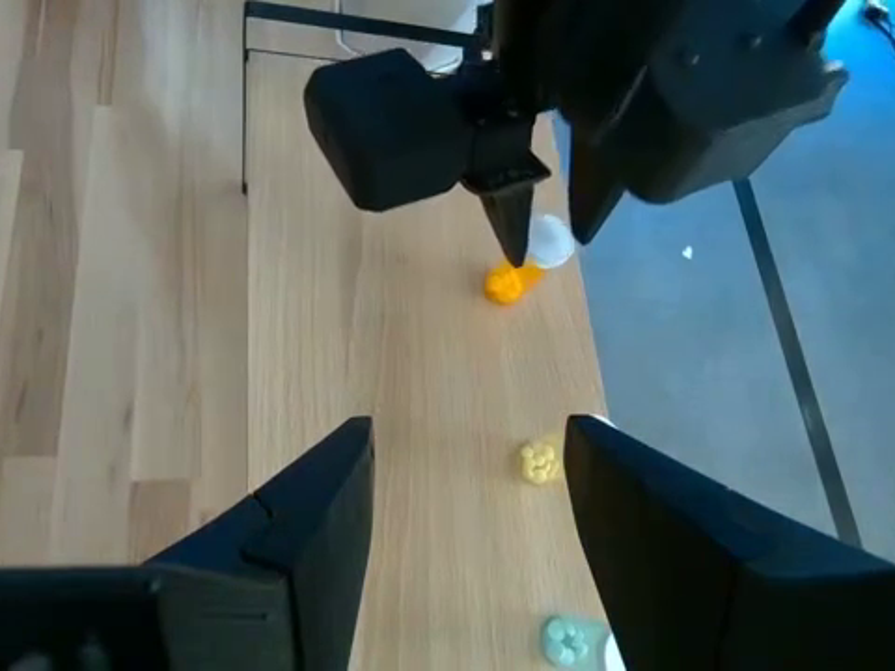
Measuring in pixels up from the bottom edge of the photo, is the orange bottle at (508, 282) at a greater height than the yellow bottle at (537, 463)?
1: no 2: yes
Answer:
2
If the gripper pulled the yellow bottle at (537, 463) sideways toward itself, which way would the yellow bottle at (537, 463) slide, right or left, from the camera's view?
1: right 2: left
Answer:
2
